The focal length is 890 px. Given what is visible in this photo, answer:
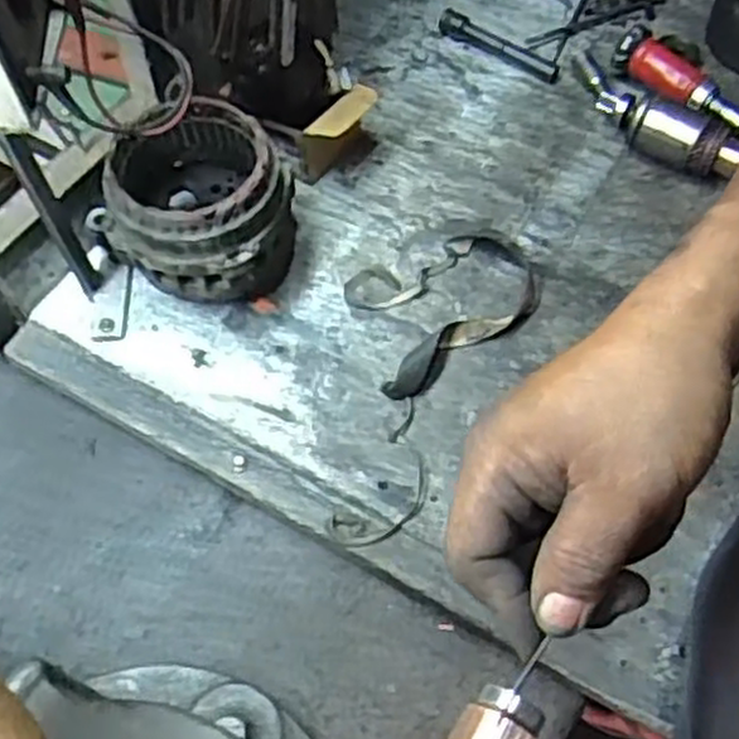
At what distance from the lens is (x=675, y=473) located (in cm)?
29.1

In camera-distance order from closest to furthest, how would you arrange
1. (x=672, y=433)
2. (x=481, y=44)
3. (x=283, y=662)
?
(x=672, y=433)
(x=283, y=662)
(x=481, y=44)

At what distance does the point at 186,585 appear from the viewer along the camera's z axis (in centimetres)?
65.2

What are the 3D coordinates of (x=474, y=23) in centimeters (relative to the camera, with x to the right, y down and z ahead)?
(10.6, -34.7, 87.4)

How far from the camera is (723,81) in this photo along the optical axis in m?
0.82

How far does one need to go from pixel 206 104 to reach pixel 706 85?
0.45m

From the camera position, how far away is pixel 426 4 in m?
0.90

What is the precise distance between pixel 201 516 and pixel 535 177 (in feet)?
1.33

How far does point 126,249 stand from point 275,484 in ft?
0.67

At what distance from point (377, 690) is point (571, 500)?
13.94 inches

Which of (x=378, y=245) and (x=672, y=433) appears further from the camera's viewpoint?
(x=378, y=245)

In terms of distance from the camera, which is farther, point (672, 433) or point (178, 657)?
point (178, 657)

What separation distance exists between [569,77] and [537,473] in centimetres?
63.3

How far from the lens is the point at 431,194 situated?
77.7cm

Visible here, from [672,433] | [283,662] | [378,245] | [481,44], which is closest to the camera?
[672,433]

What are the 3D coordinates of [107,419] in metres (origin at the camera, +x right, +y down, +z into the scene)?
(-0.204, 0.039, 0.717)

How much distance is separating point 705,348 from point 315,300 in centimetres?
45.7

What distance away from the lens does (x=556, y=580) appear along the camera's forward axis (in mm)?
310

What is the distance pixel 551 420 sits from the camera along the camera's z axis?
1.004ft

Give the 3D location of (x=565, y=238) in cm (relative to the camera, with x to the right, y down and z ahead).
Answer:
(16.9, -11.2, 74.9)

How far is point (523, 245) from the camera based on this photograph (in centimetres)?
74.6

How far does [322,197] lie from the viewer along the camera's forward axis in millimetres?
779

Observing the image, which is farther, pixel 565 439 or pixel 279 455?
pixel 279 455
